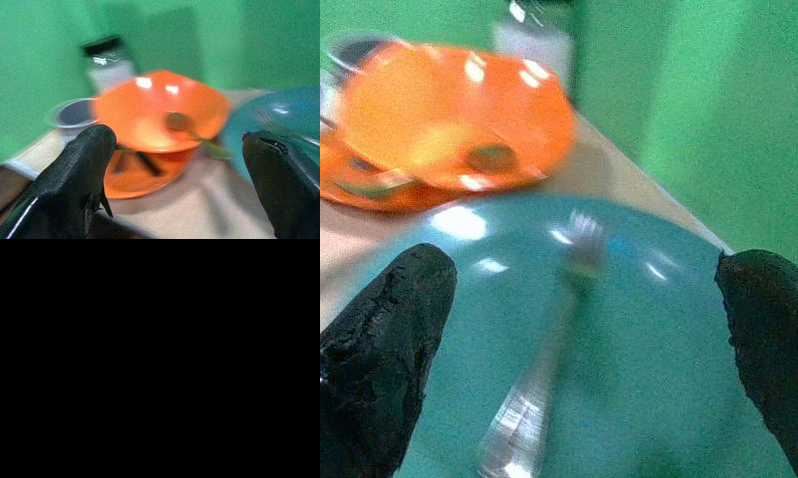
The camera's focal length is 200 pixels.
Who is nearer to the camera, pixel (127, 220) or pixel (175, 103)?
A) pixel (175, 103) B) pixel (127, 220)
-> B) pixel (127, 220)
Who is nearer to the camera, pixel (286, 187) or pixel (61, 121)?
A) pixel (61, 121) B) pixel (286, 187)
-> B) pixel (286, 187)
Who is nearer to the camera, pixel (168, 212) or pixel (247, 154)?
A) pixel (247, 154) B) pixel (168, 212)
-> A) pixel (247, 154)
